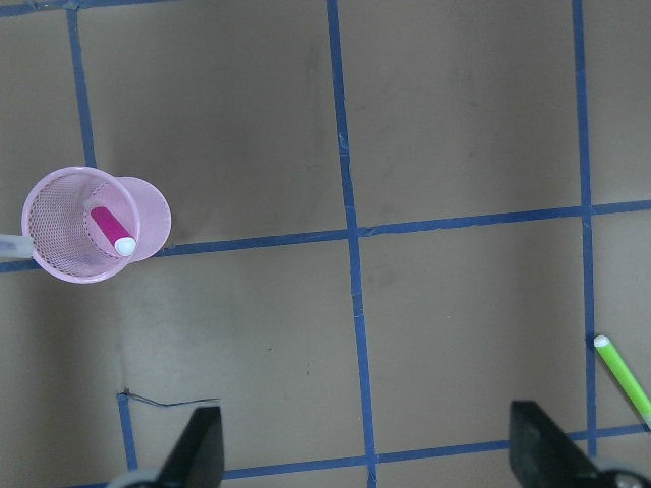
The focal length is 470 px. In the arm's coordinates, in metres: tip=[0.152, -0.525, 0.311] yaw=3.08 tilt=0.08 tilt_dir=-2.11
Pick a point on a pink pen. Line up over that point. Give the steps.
Pink pen: pixel (118, 236)
Where the gripper would land: (329, 288)
Offset right in the picture ≈ -0.164 m
Offset up in the picture ≈ 0.061 m
Picture right, in the arm's axes = (cos(yaw), sin(yaw)) = (cos(3.08), sin(3.08)) = (-0.998, 0.062)
Picture up, in the arm's axes = (-sin(yaw), cos(yaw)) = (-0.062, -0.998)
Move = offset right · picture right + offset up · picture up = -0.164 · (-0.998, 0.062) + 0.061 · (-0.062, -0.998) = (0.160, -0.071) m
Target = tip + move = (0.152, -0.525) + (0.160, -0.071) = (0.312, -0.596) m
Length of the move = √(0.160² + (-0.071)²) = 0.175 m
Lined up already (within 0.02 m)? 0.175 ≥ 0.02, so no
